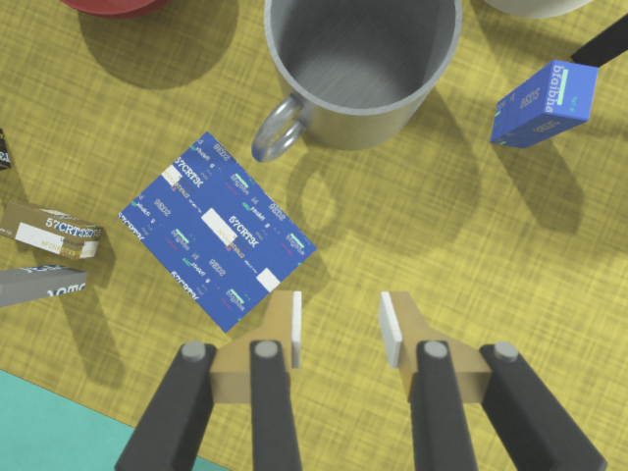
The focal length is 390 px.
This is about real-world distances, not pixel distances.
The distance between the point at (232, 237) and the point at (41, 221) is 4.8 inches.
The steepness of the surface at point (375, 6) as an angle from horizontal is 90°.
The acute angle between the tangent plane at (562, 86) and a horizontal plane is 0°.
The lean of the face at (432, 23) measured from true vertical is 0°.
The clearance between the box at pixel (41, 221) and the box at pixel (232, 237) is 0.9 inches.
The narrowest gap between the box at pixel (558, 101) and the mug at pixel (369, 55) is 2.1 inches.
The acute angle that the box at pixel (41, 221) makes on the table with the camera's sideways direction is 19°.
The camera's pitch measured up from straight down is 1°.
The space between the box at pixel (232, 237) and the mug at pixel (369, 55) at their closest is 0.6 inches.
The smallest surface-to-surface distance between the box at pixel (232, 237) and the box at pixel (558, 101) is 5.4 inches.
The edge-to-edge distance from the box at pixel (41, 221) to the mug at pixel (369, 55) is 4.7 inches.
